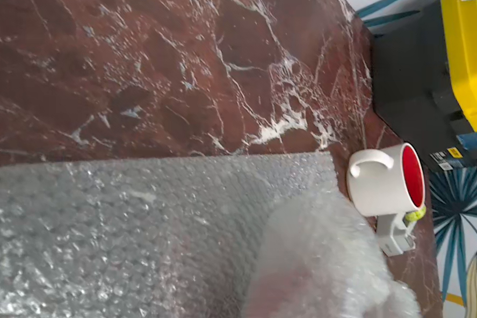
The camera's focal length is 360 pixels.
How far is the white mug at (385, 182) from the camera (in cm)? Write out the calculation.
Real span ≈ 8.5 cm
Endpoints: (380, 149), (391, 213)
Span in the image = √((391 − 380)² + (213 − 149)²) = 65 px
Depth = focal length × real span ÷ span in the image = 360 × 8.5 ÷ 65 = 47.1 cm
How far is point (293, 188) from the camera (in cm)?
39.8
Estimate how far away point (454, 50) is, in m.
0.540
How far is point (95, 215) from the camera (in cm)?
22.4
